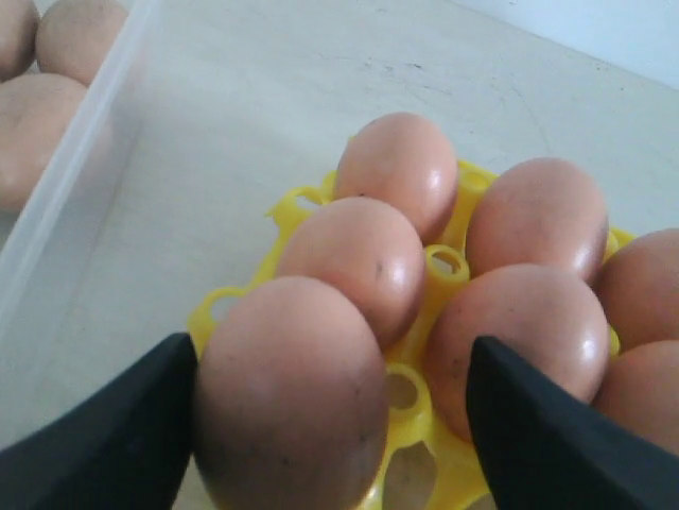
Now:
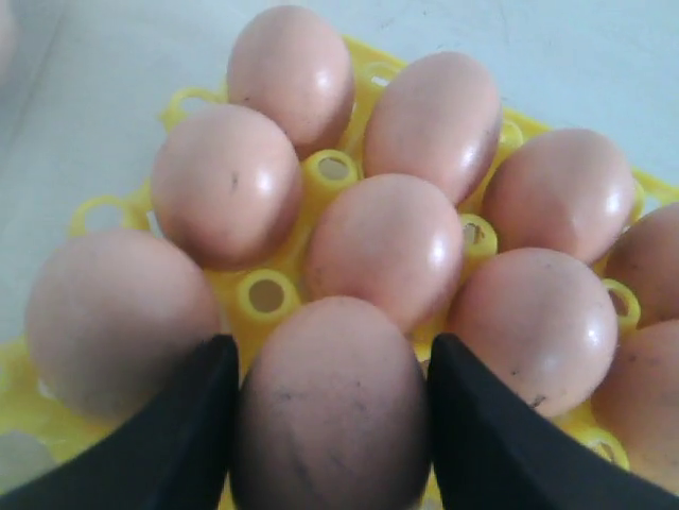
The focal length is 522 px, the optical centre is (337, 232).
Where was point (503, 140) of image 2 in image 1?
[608, 242]
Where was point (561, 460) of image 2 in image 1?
on the gripper
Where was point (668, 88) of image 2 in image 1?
out of view
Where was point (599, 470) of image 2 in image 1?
on the gripper
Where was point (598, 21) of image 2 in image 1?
[627, 132]
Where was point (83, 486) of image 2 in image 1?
on the gripper
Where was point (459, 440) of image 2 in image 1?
on the gripper
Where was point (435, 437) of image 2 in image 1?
on the gripper
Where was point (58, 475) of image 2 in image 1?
on the gripper
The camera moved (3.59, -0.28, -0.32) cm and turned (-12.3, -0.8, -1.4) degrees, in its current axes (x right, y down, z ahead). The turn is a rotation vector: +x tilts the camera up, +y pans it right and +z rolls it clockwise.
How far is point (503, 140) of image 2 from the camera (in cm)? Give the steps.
In image 1: (608, 242)
Lens distortion: small
Without the rotation = (608, 242) rotated by (12.3, 0.8, 1.4) degrees = (623, 135)
Disparity in x = 623 − 503 = 120 px
Pixels from centre = 623 − 337 = 286 px
Depth = (focal length × move right − pixels from centre × move ahead) ÷ disparity = (522 × 3.59 − 286 × (-0.32)) ÷ 120 = (1873.98 − (-91.52)) ÷ 120 = 1965.5 ÷ 120 = 16.4 cm
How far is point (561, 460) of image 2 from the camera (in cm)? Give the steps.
In image 1: it moves with the camera, so can't triangulate
Estimated depth ≈ 7.2 cm
